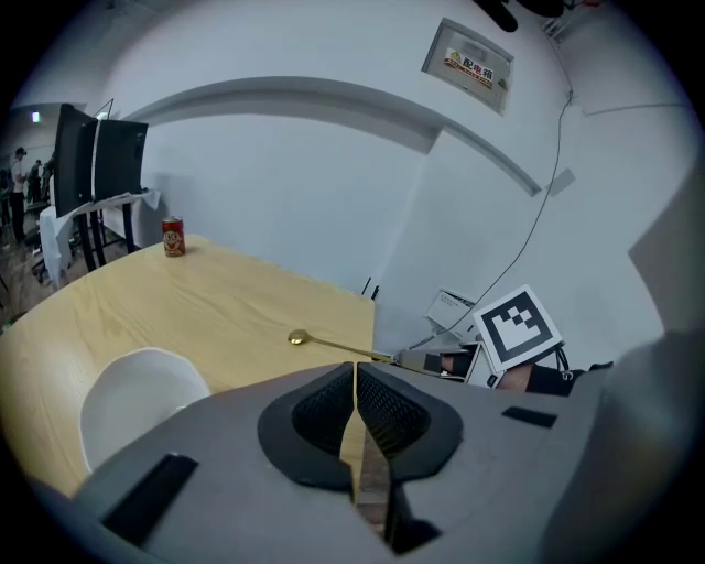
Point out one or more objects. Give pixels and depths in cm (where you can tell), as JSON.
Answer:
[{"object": "cup", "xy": [137, 396]}, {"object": "spoon", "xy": [329, 344], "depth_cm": 24.3}]

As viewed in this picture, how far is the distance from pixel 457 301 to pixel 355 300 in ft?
2.626

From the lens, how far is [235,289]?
0.273 metres

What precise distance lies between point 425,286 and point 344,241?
52.7cm

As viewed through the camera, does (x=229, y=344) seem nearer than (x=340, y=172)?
Yes

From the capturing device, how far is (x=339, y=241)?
35.98 inches

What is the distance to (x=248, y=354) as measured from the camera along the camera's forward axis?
0.182 metres

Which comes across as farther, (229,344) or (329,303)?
(329,303)

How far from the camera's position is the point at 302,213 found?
2.819 feet

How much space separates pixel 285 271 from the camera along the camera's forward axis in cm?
39.1

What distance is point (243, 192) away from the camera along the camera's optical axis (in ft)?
2.676

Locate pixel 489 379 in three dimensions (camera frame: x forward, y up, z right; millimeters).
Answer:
(110, -89, 121)

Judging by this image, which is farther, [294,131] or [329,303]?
[294,131]

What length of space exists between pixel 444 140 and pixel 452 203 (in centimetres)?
31.1

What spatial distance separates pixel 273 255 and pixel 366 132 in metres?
0.864

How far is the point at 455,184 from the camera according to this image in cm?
67.0

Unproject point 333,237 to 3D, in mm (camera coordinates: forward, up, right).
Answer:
(907, 239, -110)

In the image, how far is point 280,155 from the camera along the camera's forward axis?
2.414 ft
